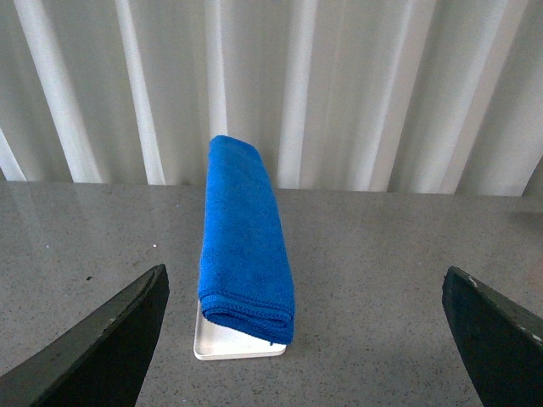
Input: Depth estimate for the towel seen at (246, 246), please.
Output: around 0.338 m
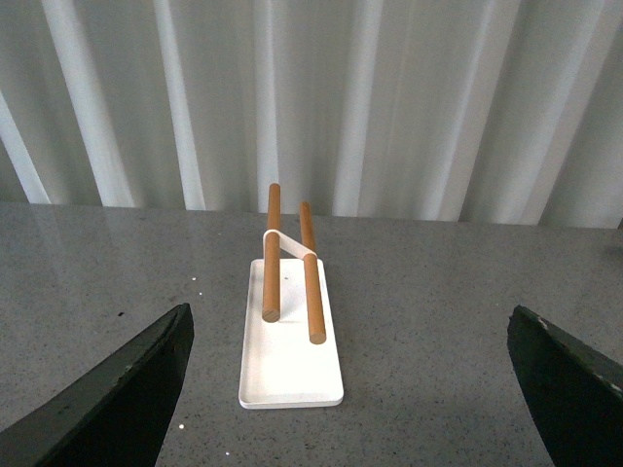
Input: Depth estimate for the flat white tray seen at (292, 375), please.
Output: around 0.413 m
